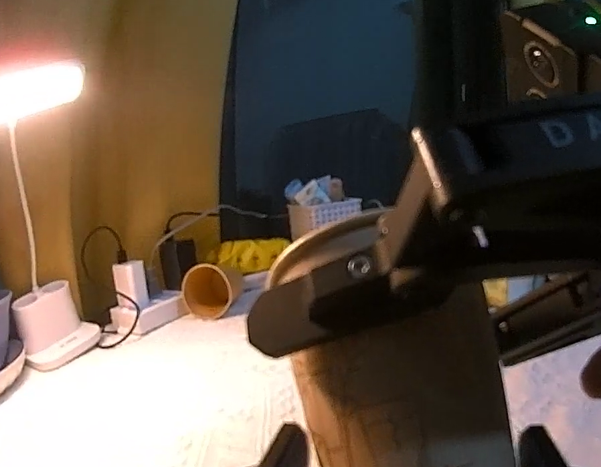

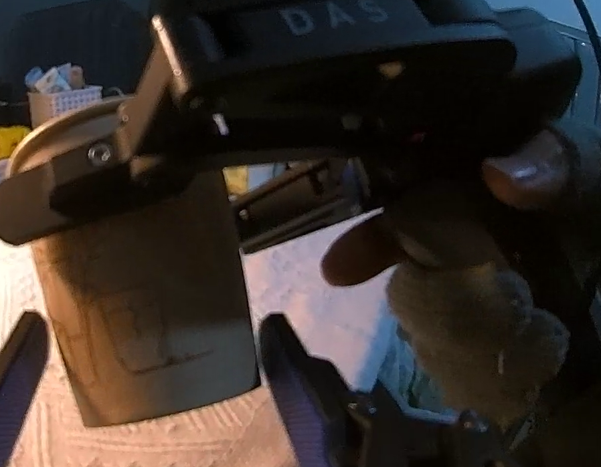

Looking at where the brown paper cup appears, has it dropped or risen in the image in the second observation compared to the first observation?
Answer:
risen
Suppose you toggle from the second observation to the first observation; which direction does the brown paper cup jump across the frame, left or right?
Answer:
right
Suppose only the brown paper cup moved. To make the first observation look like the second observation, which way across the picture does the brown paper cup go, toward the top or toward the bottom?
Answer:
toward the top
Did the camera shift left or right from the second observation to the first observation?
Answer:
left
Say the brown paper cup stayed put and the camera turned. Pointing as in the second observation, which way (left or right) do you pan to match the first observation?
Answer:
left
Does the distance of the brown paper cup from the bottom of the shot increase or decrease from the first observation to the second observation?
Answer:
increase
